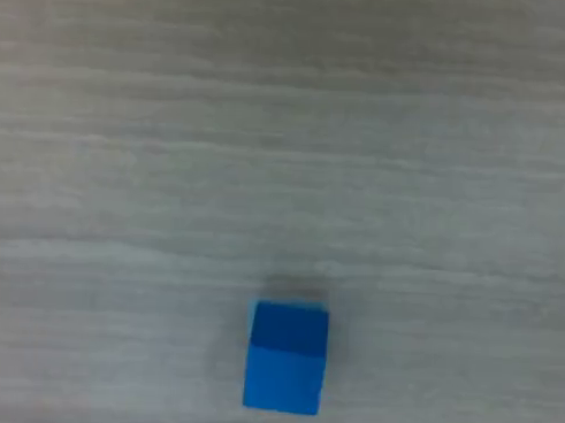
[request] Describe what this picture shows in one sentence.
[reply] A single blue block sits on a grey, streaked surface, near the bottom of the view.
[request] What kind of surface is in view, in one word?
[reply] Tabletop
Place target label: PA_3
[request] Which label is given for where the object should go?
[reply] PA_3
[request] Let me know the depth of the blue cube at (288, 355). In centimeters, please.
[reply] 22.3 centimetres.
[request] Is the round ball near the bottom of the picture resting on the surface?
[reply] It's a block, not a ball.
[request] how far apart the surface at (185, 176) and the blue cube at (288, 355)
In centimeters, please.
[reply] 6.6 centimetres.
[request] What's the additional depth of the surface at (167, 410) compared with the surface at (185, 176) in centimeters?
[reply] 4.4 centimetres.
